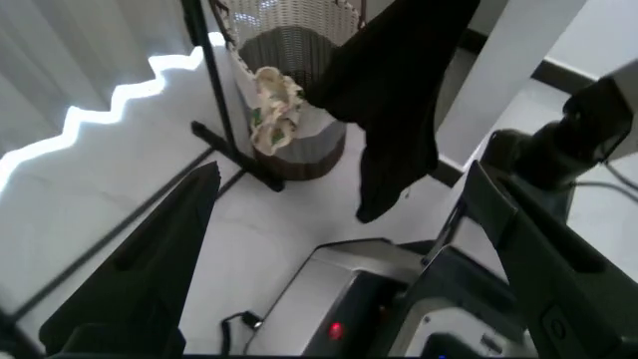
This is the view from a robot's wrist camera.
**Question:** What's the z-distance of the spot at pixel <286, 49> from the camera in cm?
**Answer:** approx. 107.5 cm

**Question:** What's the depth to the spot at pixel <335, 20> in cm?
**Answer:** approx. 88.3 cm

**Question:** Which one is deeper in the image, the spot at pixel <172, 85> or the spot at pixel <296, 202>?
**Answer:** the spot at pixel <172, 85>

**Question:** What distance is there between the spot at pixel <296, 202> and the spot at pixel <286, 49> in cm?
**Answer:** approx. 51.0 cm

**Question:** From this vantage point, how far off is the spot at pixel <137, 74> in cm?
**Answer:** approx. 117.6 cm

